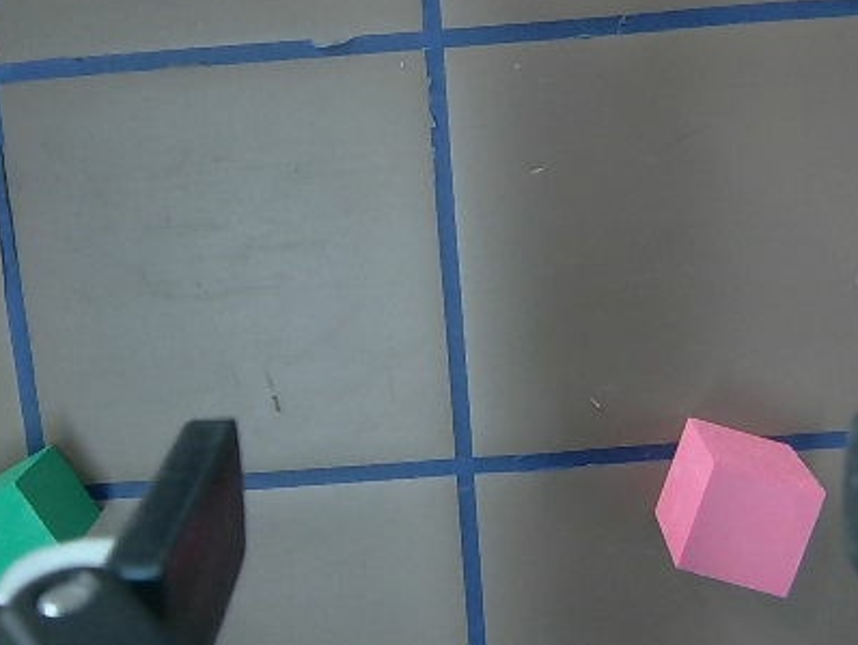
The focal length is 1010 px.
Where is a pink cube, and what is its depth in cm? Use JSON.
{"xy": [738, 508], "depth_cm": 49.5}
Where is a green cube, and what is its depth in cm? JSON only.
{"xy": [33, 508], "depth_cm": 51.7}
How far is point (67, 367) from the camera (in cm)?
55.7
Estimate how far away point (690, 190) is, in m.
0.540
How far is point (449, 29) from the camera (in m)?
0.527
